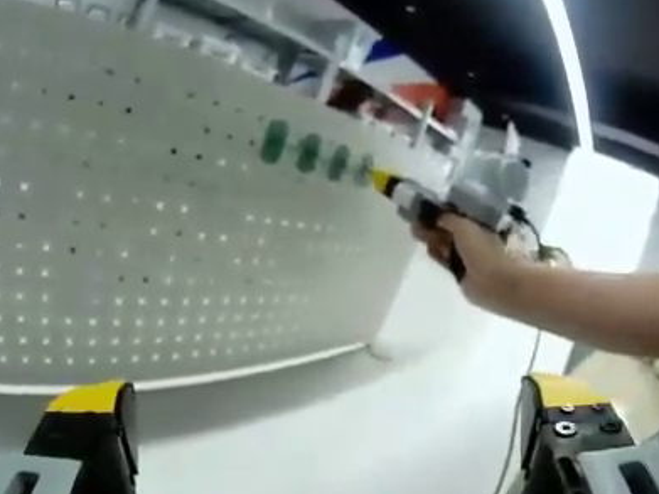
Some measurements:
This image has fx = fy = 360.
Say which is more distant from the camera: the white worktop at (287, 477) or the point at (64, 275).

The white worktop at (287, 477) sits farther back.

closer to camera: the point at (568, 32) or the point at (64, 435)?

The point at (64, 435) is the nearer one.

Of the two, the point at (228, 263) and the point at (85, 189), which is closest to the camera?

The point at (85, 189) is closer.

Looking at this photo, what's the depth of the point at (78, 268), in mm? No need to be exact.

Estimated at 265 mm.

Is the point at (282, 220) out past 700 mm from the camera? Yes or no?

No.

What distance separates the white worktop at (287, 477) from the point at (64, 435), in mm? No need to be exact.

About 331 mm, straight-line.

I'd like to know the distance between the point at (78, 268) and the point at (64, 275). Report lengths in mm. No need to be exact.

The distance is about 15 mm.

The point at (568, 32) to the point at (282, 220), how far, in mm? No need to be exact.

It's about 2875 mm.

